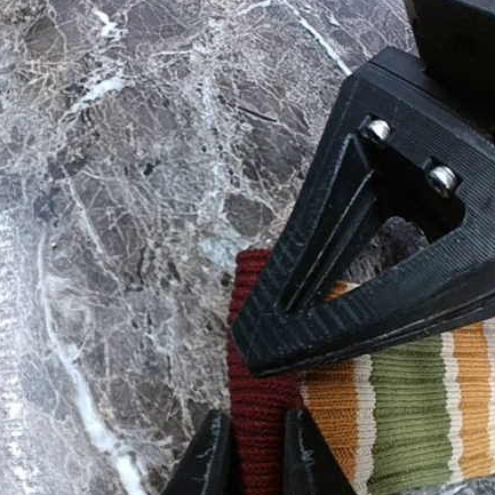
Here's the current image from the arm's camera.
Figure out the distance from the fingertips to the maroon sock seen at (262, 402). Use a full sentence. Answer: Right now, the maroon sock seen at (262, 402) is 9 mm from the gripper tips.
